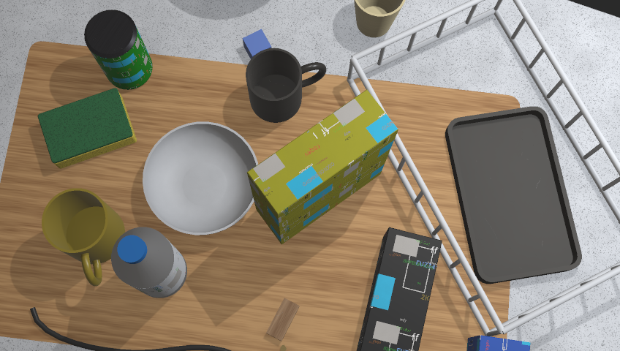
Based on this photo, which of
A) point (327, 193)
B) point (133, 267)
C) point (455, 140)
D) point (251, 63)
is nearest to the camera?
point (133, 267)

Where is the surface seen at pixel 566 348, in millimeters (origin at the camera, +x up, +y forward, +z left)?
(-224, 1045, -333)

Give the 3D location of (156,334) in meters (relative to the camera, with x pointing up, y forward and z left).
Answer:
(-0.206, 1.042, 0.199)

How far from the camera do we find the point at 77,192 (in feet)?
3.268

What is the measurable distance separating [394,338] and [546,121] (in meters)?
0.371

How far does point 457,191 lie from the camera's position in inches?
42.94

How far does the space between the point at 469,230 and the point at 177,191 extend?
0.392 m

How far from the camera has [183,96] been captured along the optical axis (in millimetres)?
1121

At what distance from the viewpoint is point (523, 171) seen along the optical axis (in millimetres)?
1099

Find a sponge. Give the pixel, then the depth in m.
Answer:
[87, 128], 1.073 m

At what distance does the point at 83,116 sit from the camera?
1076 mm

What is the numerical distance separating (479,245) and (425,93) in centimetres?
22.5

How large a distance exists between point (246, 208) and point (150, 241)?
175 millimetres

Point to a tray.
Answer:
[512, 195]

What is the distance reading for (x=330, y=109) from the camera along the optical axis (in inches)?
44.09

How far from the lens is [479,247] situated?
1072 millimetres

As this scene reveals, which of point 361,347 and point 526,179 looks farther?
point 526,179

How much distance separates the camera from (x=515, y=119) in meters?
1.117

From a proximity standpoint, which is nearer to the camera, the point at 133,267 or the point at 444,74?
the point at 133,267
